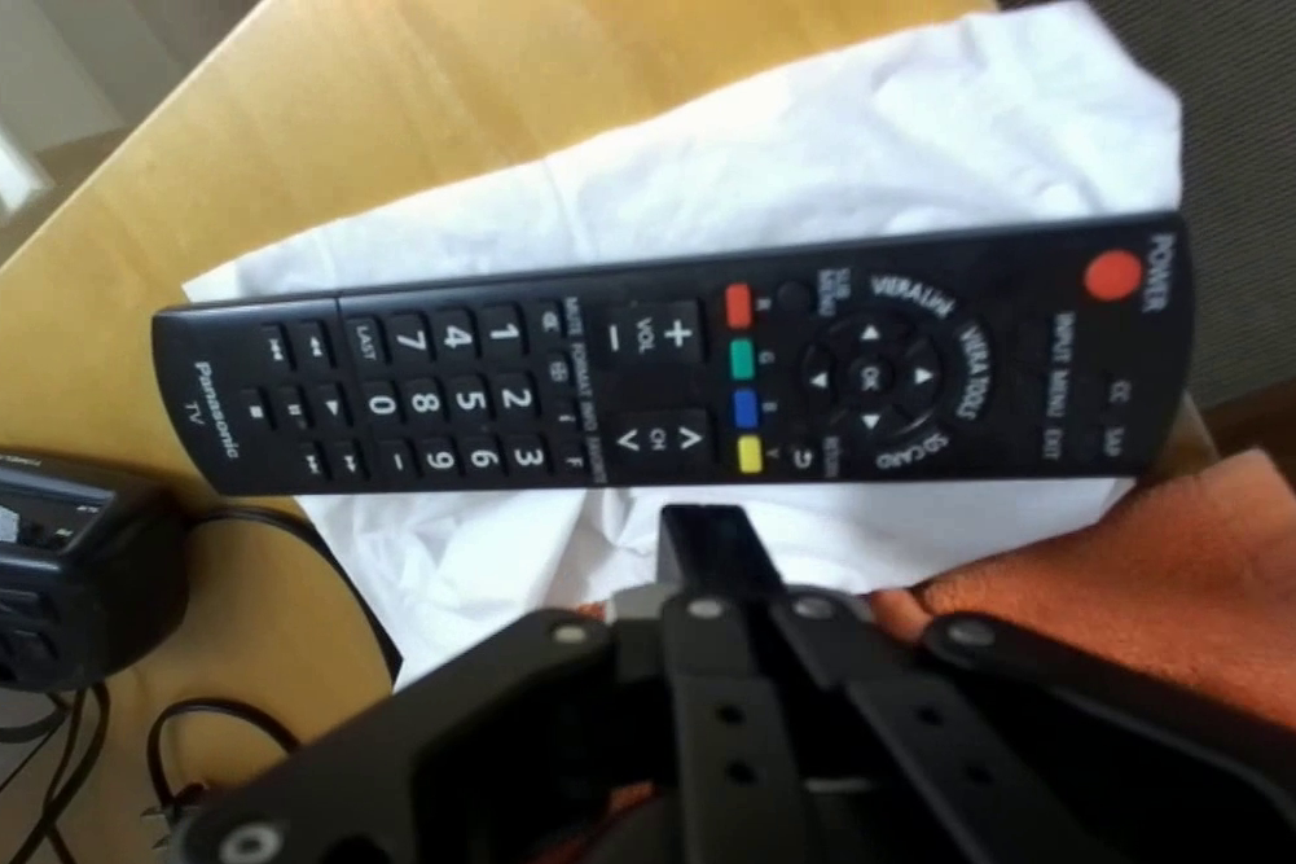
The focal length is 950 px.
The z-distance from the camera to the crumpled white sheet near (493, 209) is 21 centimetres.
The black remote has a depth from the camera of 20 centimetres.
The black remote near (648, 381) lies at a distance from the crumpled white sheet of about 5 centimetres.
Measured end to end, the black remote is approximately 22 centimetres.
